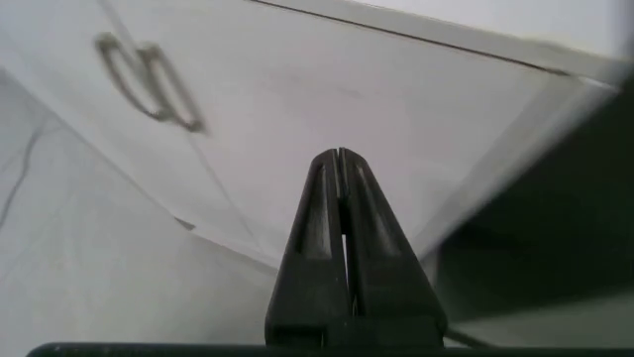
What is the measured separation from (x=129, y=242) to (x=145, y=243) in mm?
52

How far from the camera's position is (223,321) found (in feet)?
2.99

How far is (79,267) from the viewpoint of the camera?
991mm

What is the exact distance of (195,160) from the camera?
458 millimetres

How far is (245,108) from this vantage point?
0.30 metres

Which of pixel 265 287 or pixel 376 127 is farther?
pixel 265 287

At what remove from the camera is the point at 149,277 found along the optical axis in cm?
96.8

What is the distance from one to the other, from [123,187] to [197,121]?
915 millimetres

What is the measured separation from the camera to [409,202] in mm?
330

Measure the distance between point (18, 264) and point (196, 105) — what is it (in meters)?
1.11

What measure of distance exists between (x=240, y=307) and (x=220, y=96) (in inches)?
30.75

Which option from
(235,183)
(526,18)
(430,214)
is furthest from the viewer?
(235,183)

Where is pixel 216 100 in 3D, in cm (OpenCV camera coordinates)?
(-9.2, -7.1, 30.2)

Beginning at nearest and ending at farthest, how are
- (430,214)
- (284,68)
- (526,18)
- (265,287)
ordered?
(526,18)
(284,68)
(430,214)
(265,287)

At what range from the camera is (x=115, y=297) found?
0.95 m

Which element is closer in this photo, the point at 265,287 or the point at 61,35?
the point at 61,35

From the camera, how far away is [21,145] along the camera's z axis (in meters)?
1.19

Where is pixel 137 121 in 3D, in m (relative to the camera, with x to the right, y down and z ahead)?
(-0.225, -0.070, 0.409)

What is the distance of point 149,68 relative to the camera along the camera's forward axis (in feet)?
0.97

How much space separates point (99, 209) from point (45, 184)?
0.794ft

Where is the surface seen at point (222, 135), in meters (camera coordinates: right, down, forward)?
(-0.103, -0.046, 0.360)

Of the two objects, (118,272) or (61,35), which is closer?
(61,35)

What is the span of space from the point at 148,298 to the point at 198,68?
0.90m
